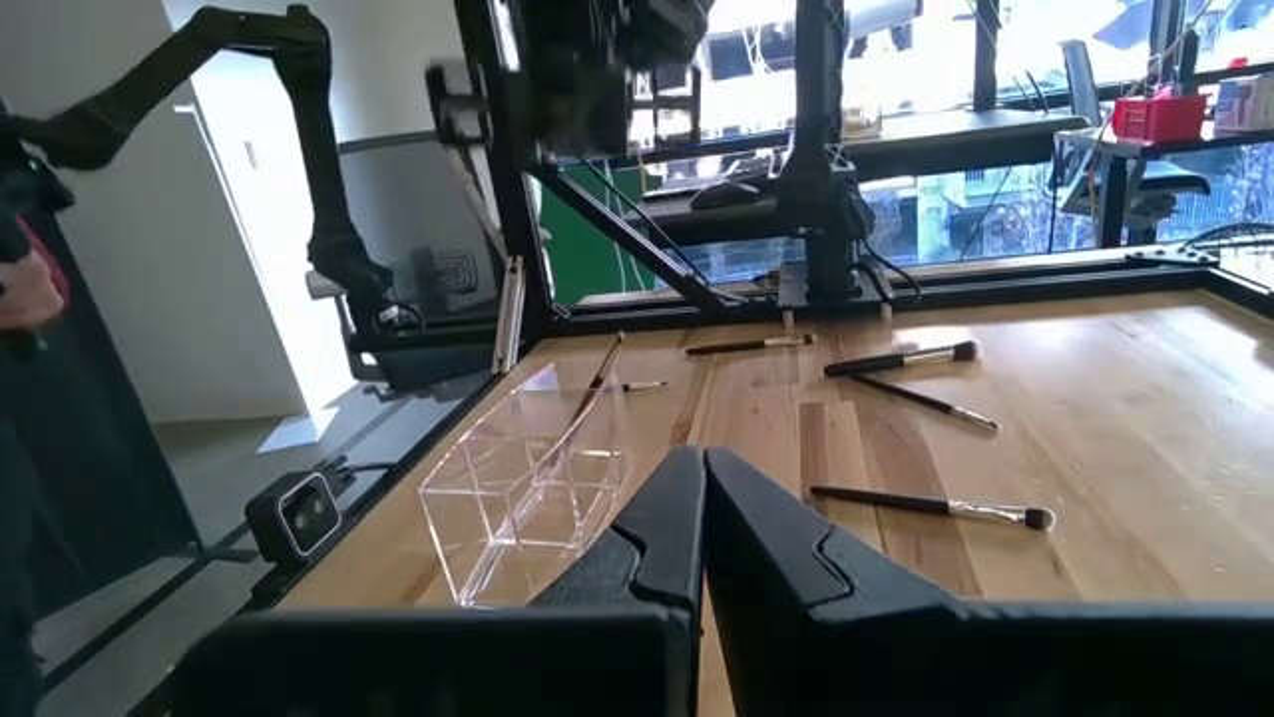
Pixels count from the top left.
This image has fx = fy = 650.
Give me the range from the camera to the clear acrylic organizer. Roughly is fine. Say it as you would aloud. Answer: Forty-seven centimetres.
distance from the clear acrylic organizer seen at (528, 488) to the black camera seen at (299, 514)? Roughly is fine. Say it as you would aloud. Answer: Fifteen centimetres.
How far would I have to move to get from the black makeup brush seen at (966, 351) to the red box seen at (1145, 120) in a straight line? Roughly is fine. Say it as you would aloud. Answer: Two hundred twenty-four centimetres.
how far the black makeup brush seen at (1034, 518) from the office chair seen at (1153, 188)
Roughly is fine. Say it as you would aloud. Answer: Two hundred sixty-nine centimetres.
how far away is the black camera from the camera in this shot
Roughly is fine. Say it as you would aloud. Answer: Forty-one centimetres.
